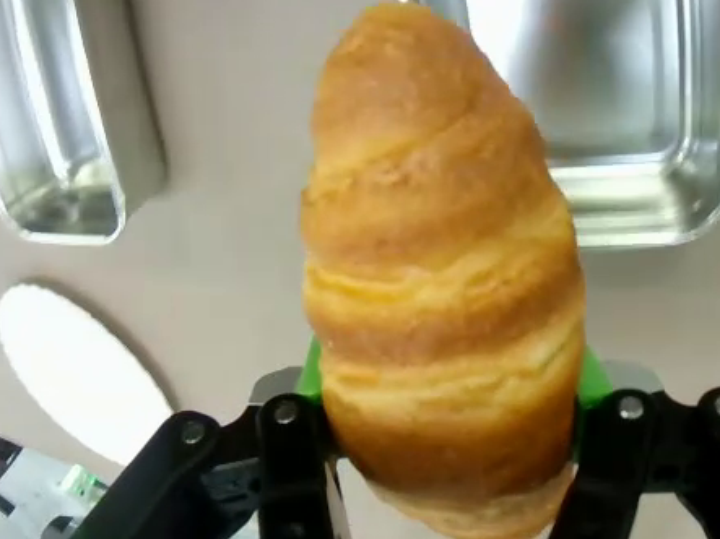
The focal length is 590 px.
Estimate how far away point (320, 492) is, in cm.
8.6
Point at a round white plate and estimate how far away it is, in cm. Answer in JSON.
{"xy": [75, 367], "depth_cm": 46.6}
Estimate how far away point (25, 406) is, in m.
0.548
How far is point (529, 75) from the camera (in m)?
0.272
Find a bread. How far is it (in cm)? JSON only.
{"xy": [447, 289], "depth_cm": 9.3}
